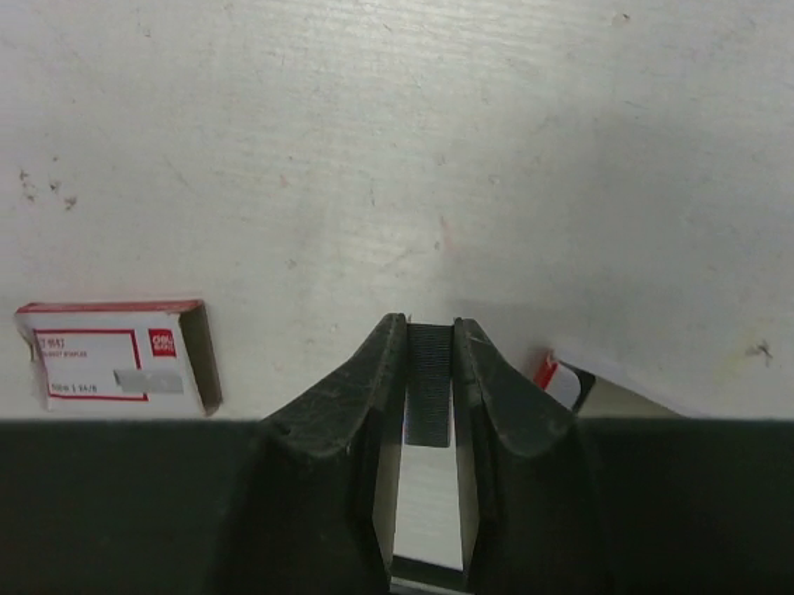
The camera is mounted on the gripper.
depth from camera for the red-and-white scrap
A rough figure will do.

7 in.

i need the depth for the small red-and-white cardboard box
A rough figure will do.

7 in.

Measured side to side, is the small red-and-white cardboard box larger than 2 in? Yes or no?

No.

